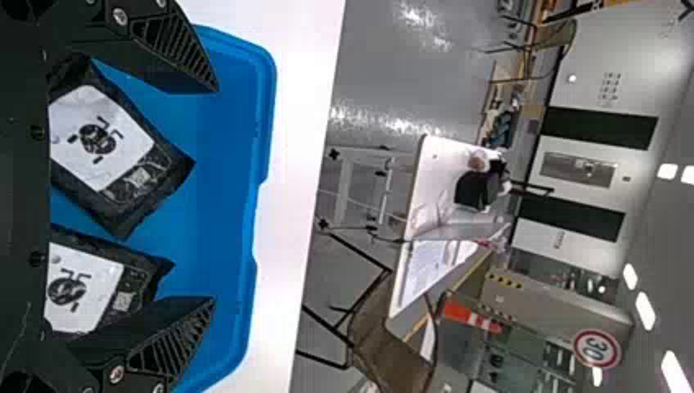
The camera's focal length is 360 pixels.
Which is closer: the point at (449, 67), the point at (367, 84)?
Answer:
The point at (367, 84)
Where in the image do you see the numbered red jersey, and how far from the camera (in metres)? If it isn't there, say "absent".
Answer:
absent
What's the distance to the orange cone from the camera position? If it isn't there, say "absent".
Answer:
4.53 m
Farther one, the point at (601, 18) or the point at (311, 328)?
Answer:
The point at (601, 18)
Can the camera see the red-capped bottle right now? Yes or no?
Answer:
No
